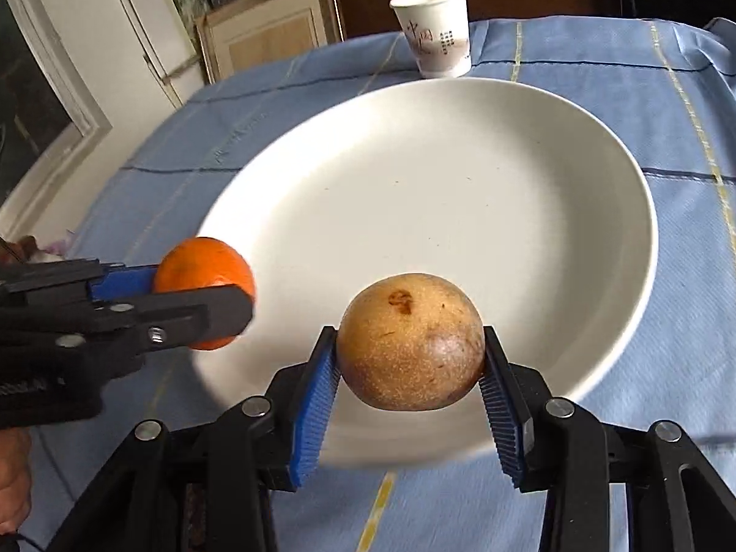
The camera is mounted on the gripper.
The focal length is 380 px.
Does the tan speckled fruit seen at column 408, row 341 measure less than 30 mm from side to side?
Nope
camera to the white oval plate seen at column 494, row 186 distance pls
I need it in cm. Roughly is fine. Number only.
22
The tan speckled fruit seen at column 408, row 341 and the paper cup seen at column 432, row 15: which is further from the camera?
paper cup
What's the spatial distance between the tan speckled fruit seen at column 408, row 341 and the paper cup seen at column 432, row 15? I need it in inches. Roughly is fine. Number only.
12
